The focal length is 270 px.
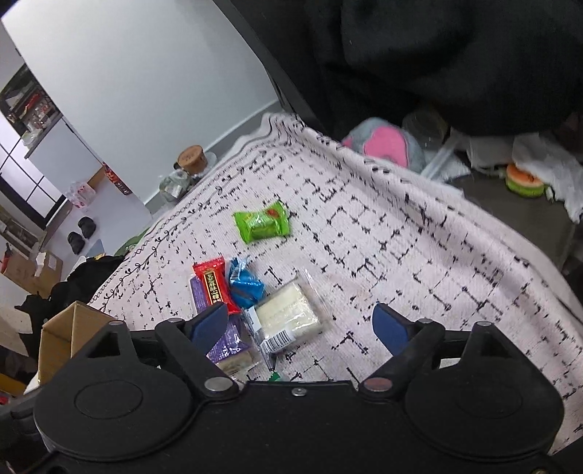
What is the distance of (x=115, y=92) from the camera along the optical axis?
0.854 meters

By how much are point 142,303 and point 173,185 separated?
35.85 inches

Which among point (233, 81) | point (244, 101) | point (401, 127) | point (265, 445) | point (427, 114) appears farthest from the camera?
point (244, 101)

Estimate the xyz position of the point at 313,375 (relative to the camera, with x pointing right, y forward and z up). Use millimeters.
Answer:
(12, 216, -118)

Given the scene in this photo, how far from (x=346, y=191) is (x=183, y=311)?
239mm

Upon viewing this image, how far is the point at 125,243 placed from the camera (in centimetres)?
124.2

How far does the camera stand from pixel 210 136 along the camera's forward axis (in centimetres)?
127.0

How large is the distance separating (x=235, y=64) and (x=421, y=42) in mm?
1216

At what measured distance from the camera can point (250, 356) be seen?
24.0 cm

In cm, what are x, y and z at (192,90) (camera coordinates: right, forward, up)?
(-50.1, 107.5, 69.8)

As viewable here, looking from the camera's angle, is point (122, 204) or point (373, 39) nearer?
point (373, 39)

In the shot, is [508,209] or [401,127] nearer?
[508,209]

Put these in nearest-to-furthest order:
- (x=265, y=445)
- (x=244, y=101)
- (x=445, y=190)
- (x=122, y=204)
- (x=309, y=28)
(x=265, y=445), (x=445, y=190), (x=309, y=28), (x=244, y=101), (x=122, y=204)

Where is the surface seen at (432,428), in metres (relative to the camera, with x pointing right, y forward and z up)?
(0.026, 0.038, -0.037)

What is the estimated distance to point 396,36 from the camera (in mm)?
186

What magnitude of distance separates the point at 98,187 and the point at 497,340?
257.0 centimetres

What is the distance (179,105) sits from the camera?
108.3 centimetres

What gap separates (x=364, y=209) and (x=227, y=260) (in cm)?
16.3

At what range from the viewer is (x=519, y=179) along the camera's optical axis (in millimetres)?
239

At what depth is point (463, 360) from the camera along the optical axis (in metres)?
0.061

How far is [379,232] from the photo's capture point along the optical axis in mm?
257

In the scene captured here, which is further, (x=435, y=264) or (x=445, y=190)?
(x=445, y=190)

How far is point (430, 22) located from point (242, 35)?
0.215 meters
